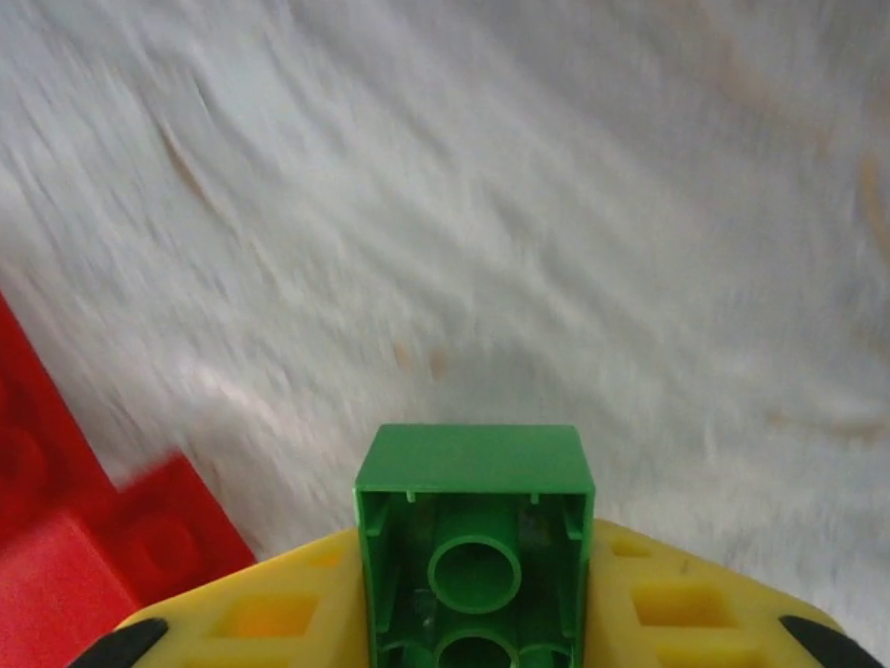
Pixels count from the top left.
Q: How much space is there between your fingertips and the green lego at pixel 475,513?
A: 1.7 centimetres.
